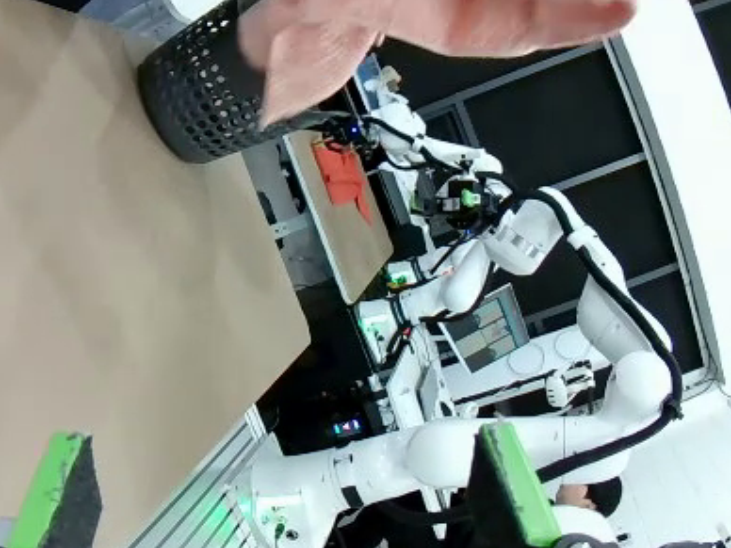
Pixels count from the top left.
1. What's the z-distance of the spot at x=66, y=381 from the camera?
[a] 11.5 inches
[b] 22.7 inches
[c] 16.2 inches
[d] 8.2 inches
[b]
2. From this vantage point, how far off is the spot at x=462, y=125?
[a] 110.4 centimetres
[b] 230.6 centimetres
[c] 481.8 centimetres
[c]
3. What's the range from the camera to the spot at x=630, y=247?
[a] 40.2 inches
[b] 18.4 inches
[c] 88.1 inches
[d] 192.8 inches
[d]
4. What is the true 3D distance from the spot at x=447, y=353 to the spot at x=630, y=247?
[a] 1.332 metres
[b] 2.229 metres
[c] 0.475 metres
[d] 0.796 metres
[b]
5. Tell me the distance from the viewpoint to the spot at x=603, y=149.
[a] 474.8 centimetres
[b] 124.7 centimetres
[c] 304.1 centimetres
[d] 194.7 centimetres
[a]
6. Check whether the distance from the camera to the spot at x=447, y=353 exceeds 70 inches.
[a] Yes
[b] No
[a]
